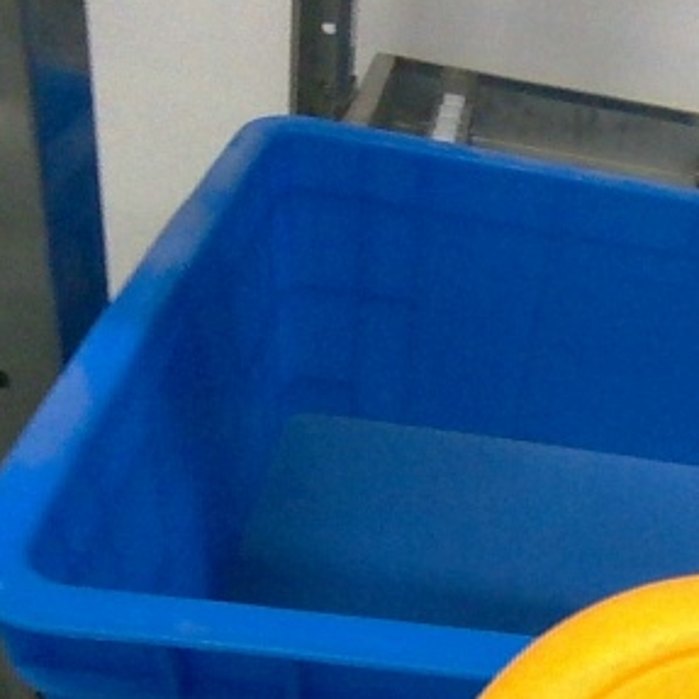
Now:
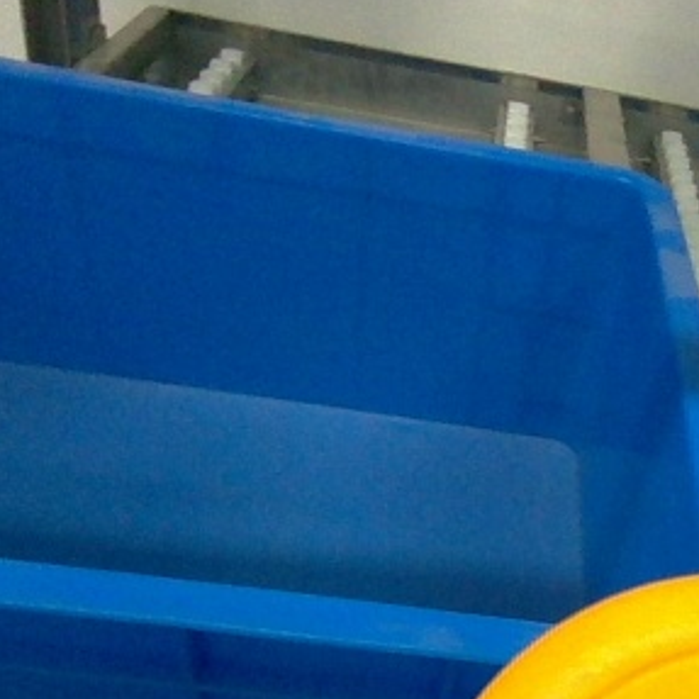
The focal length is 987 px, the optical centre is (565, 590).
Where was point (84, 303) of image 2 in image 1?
[516, 374]
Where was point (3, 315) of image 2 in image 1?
[435, 385]
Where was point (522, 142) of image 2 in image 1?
out of view
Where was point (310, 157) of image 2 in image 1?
out of view
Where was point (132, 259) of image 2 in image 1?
[578, 335]
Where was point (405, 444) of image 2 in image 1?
out of view
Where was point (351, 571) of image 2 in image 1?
out of view
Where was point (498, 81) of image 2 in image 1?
out of view
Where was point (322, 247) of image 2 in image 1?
out of view
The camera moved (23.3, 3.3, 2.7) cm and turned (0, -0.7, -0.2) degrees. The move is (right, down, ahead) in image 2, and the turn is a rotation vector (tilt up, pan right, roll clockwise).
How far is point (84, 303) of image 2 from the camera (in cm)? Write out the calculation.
Match in image 1: (516, 374)
Lens distortion: small
Without the rotation = (516, 374) rotated by (0, 0.7, 0.2) degrees = (529, 374)
Shift in x = 529 - 84 = 445 px
Pixels from centre = 529 - 565 = -36 px
Depth = (focal length × move right - pixels from centre × move ahead) / shift = (987 × 23.3 - (-36) × 2.7) / 445 = (22997.1 - (-97.2)) / 445 = 23094.3 / 445 = 51.9 cm
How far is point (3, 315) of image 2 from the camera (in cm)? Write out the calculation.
Match in image 1: (435, 385)
Lens distortion: small
Without the rotation = (435, 385) rotated by (0, 0.7, 0.2) degrees = (448, 385)
Shift in x = 448 - 3 = 445 px
Pixels from centre = 448 - 565 = -117 px
Depth = (focal length × move right - pixels from centre × move ahead) / shift = (987 × 23.3 - (-117) × 2.7) / 445 = (22997.1 - (-315.9)) / 445 = 23313 / 445 = 52.4 cm
